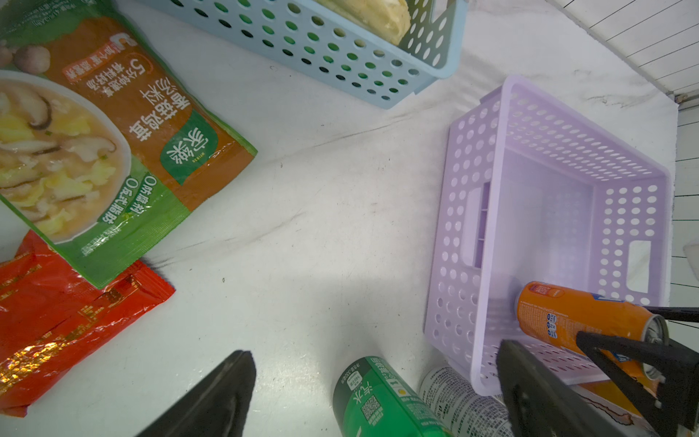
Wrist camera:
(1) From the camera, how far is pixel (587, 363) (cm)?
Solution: 28.1 cm
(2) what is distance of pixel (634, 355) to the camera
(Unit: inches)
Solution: 7.7 in
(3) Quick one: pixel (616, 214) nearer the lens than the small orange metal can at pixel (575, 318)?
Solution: No
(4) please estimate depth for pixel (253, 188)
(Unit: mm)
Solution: 203 mm
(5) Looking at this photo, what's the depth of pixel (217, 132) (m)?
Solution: 0.180 m
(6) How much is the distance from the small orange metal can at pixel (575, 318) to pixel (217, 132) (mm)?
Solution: 357 mm
